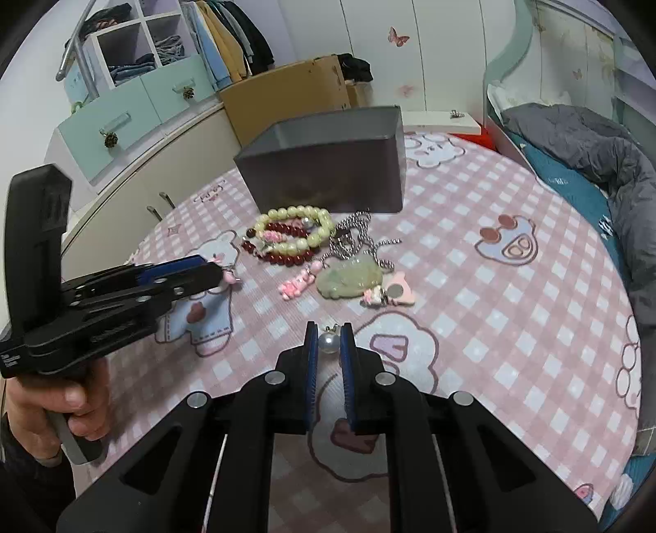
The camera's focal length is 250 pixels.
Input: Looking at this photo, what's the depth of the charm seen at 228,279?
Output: Roughly 18.1 cm.
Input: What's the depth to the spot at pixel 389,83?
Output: About 117.3 cm from the camera.
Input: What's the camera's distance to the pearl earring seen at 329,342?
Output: Roughly 12.6 cm.
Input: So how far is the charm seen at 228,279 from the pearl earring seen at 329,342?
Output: ~9.8 cm
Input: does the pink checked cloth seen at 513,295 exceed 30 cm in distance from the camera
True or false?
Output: false
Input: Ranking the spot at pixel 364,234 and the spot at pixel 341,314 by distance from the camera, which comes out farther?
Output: Looks like the spot at pixel 364,234.
